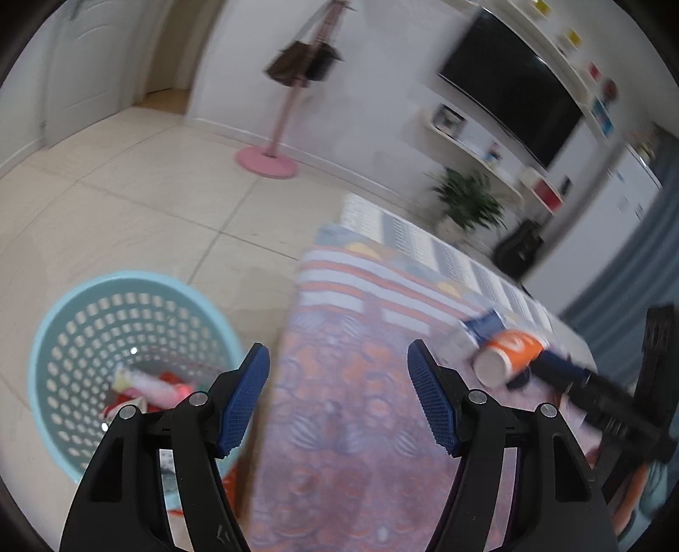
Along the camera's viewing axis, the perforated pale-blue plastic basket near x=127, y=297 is 0.255 meters out.
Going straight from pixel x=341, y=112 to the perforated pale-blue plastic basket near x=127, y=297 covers 1.505 meters.
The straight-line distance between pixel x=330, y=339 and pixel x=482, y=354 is 0.202 meters.
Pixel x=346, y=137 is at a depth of 1.439 meters.
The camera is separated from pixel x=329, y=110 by 1.317 meters.
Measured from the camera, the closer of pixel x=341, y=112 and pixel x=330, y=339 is pixel x=330, y=339.
